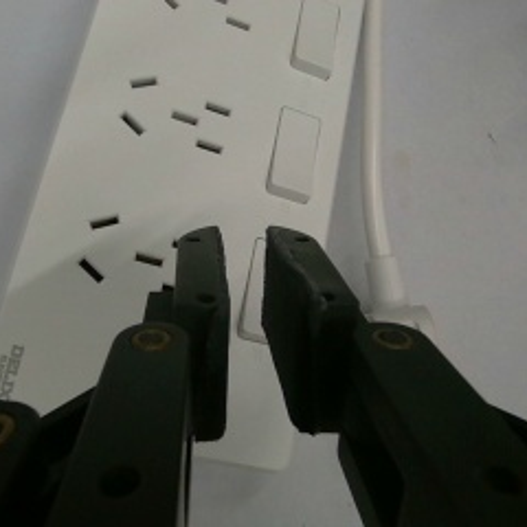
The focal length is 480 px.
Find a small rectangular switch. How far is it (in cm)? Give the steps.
Location: (315, 38)
Edge pixels: (298, 35), (334, 42)
Span in pixels = √((334 - 298)² + (42 - 35)²) = 37 px
Actual span ≈ 1.2 cm
Depth = focal length × actual span / span in pixels = 480 × 1.2 / 37 = 15.6 cm
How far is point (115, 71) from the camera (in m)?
0.139
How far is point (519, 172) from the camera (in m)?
0.199
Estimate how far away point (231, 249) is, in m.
0.138
